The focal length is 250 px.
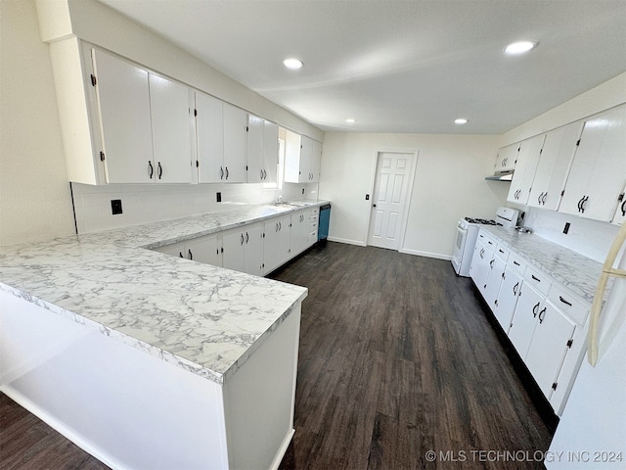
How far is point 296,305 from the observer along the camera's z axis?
3.67ft

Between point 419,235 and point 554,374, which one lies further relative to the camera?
point 419,235

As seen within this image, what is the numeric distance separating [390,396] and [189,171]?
2.48 metres

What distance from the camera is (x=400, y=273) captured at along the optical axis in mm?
4082

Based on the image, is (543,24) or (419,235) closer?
(543,24)

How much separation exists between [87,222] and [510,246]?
3.87m

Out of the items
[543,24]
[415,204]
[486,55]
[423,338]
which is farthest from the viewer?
[415,204]

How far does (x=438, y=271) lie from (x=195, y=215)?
389 centimetres

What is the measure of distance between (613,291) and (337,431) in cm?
153

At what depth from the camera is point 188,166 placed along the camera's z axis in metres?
2.29

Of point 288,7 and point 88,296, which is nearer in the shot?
point 88,296

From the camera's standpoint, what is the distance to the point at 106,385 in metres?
1.03

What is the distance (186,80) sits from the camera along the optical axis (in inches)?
84.4

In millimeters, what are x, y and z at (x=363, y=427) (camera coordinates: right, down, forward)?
(309, 1178, 1523)

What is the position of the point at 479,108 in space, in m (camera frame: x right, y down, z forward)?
(1.97, -1.50, 2.94)

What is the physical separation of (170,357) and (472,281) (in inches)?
170

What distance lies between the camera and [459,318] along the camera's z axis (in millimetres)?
2850

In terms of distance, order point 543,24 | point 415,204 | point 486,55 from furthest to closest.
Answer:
point 415,204 > point 486,55 > point 543,24

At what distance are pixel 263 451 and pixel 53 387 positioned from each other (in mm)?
1136

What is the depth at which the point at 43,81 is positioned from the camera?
5.21 feet

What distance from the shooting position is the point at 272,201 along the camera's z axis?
435 cm

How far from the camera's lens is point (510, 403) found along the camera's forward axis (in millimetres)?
1761

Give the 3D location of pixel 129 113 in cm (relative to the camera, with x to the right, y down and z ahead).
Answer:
(-131, -87, 177)
